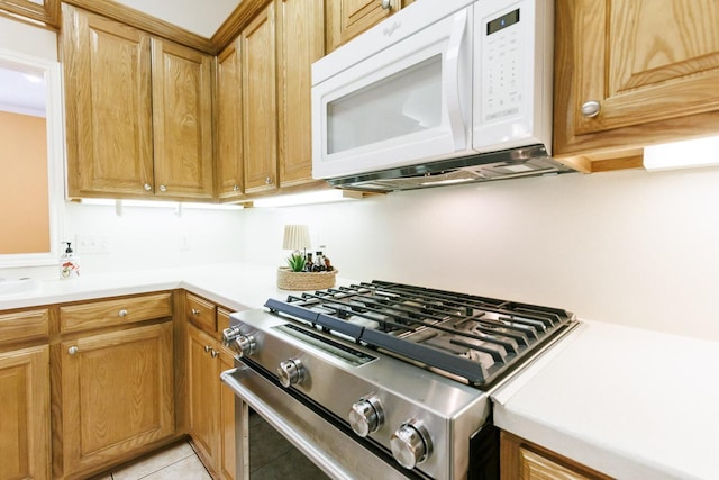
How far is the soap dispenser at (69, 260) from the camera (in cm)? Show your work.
Edge pixels: (68, 241), (68, 278)
Physical size ≈ 20.9 cm
Apparent size = 278 - 241 = 37 px
Focal length ≈ 330 px
Depth = focal length × physical size / apparent size = 330 × 20.9 / 37 = 186.4 cm
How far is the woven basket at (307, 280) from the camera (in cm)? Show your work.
Edge pixels: (277, 278), (336, 282)
Physical size ≈ 25.9 cm
Apparent size = √((336 - 277)² + (282 - 278)²) = 59 px
Depth = focal length × physical size / apparent size = 330 × 25.9 / 59 = 144.9 cm
